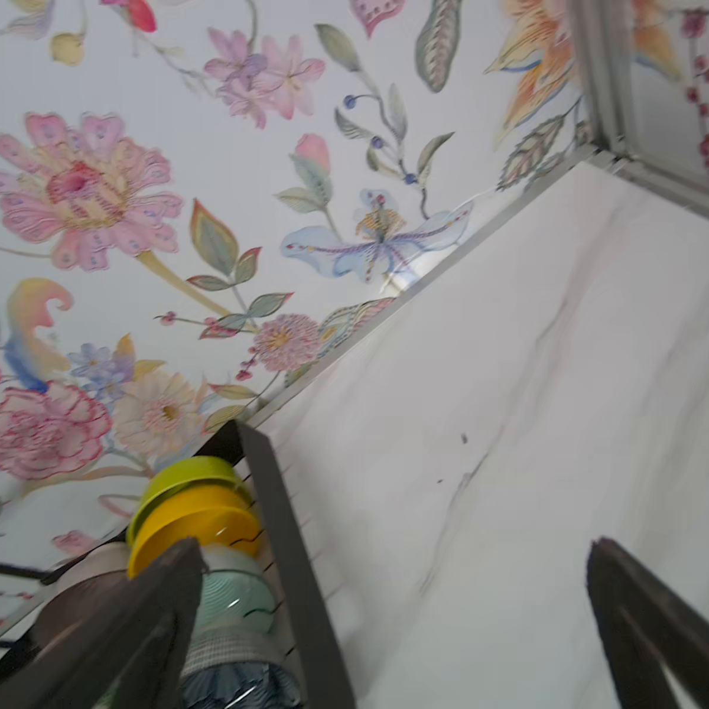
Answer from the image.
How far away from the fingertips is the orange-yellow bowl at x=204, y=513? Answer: 316 mm
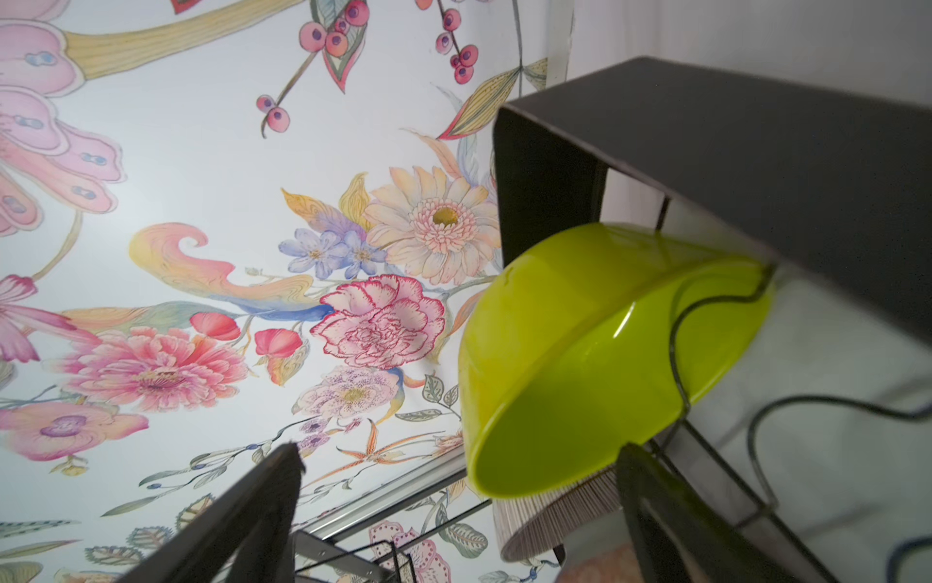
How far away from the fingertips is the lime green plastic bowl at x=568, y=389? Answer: 82 mm
